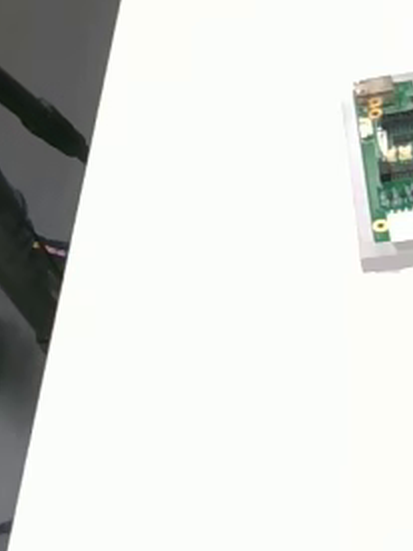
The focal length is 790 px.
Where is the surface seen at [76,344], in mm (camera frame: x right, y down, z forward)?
(-108, 57, 663)

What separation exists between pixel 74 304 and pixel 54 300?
18.3 cm

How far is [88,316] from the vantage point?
0.68 metres

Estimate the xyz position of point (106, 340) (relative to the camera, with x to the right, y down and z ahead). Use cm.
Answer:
(-8.2, 5.3, 65.8)

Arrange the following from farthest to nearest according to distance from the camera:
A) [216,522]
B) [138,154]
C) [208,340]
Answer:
1. [138,154]
2. [208,340]
3. [216,522]

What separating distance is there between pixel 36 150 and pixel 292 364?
4.548ft

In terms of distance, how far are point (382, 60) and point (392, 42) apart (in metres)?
0.03

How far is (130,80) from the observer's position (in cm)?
87.3

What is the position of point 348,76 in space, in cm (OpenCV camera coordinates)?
(14.5, -20.4, 78.7)

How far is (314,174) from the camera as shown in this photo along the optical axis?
710 mm

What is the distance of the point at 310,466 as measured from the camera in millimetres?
548

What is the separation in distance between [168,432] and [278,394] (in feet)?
0.28

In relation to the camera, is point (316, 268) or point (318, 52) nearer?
point (316, 268)

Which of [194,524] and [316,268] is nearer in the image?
[194,524]

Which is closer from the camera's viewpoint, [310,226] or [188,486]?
[188,486]

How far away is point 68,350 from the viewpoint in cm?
66.1

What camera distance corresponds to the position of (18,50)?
208.7 centimetres

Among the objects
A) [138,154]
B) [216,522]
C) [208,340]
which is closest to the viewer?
[216,522]

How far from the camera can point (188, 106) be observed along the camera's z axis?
2.684 ft

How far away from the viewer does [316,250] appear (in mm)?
660

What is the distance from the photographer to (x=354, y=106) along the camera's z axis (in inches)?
21.03

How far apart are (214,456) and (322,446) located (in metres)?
0.08

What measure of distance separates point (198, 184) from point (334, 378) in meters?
0.25
